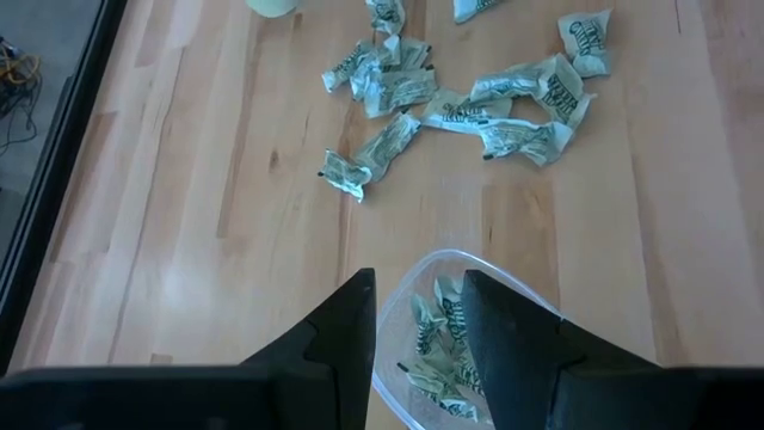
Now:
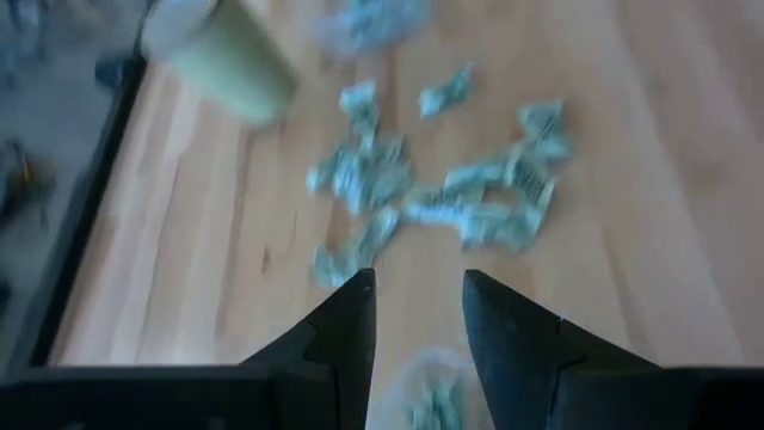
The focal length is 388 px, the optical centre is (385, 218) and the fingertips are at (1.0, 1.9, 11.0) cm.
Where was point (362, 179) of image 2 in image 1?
[382, 82]
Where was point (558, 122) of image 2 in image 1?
[602, 35]
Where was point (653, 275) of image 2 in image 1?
[679, 202]
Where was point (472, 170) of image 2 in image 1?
[501, 81]
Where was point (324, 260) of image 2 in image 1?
[335, 165]
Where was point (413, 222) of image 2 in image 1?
[434, 132]
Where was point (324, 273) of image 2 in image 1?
[334, 178]
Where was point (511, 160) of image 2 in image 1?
[545, 73]
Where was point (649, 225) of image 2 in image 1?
[684, 150]
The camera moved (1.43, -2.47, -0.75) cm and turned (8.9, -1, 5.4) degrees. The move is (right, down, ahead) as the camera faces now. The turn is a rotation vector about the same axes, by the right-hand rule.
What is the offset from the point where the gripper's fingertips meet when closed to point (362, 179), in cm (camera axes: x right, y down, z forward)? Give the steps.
Match in image 1: (382, 82)
Lens distortion: small
With the camera's turn undone = (382, 82) rotated by (-8.9, 1, -5.4) degrees = (379, 147)
Shift in y = 147 − 179 = -32 px
Pixels from centre = 147 − 218 = -71 px
Depth = (focal length × move down − pixels from centre × move ahead) / shift = (388 × (-2.47) − (-71) × (-0.75)) / (-32) = (-958.36 − 53.25) / (-32) = -1011.61 / (-32) = 31.6 cm
Right of the camera = (x − centre x) × depth / focal length = (362 − 385) × 31.6 / 388 = -1.9 cm
Down from the camera = (y − centre y) × depth / focal length = (179 − 218) × 31.6 / 388 = -3.2 cm
Offset = (right, down, depth) − fingertips = (-1.9, -3.2, 31.6) − (1.0, 1.9, 11.0) = (-2.9, -5.1, 20.6) cm
Would closing now pinch that exact spot? no
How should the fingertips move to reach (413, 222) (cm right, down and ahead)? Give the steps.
Match in image 1: (434, 132)
Lens distortion: small
With the camera's turn undone = (434, 132) rotated by (-8.9, 1, -5.4) degrees = (434, 189)
Shift in y = 189 − 222 = -33 px
Pixels from centre = 189 − 218 = -29 px
Depth = (focal length × move down − pixels from centre × move ahead) / shift = (388 × (-2.47) − (-29) × (-0.75)) / (-33) = (-958.36 − 21.75) / (-33) = -980.11 / (-33) = 29.7 cm
Right of the camera = (x − centre x) × depth / focal length = (413 − 385) × 29.7 / 388 = 2.1 cm
Down from the camera = (y − centre y) × depth / focal length = (222 − 218) × 29.7 / 388 = 0.3 cm
Offset = (right, down, depth) − fingertips = (2.1, 0.3, 29.7) − (1.0, 1.9, 11.0) = (1.1, -1.6, 18.7) cm
Would closing now pinch that exact spot? no
